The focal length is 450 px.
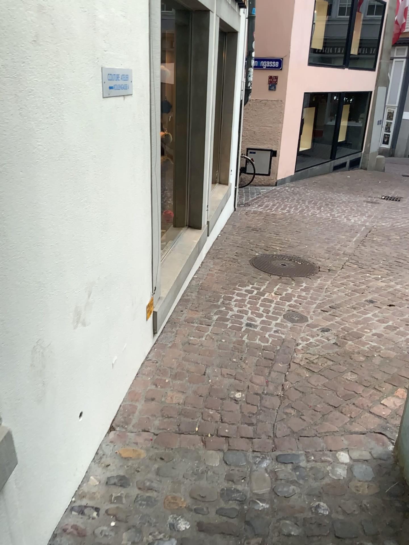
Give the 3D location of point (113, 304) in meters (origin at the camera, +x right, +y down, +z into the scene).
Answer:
(-0.42, 0.18, 2.12)

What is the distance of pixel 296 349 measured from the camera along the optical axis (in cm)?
310

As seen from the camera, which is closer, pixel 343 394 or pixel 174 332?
pixel 343 394

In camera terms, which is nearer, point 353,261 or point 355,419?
point 355,419

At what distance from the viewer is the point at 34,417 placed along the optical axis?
1393 mm

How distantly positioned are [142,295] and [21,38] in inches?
68.8

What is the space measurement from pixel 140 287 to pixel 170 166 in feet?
6.71

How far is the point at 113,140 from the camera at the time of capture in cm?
191

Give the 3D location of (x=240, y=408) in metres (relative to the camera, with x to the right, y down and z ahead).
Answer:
(0.20, 0.77, 2.46)

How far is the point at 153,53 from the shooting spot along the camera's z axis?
2.27 m

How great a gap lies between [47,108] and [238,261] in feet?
11.7

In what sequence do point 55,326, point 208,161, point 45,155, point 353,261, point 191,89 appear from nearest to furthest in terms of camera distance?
point 45,155 < point 55,326 < point 191,89 < point 208,161 < point 353,261

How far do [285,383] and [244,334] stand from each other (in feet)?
2.07

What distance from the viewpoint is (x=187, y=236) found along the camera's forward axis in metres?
4.32

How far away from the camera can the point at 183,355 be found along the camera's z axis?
115 inches

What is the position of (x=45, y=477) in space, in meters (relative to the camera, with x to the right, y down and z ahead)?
(-0.56, 0.74, 1.59)

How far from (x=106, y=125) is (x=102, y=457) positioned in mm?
1452

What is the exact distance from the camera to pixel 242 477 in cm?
200

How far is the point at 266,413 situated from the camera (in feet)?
8.00

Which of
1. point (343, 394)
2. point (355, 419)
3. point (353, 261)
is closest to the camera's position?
point (355, 419)

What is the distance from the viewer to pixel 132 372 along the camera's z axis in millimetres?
2600

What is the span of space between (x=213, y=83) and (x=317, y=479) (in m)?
3.33

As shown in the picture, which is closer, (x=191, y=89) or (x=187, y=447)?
(x=187, y=447)
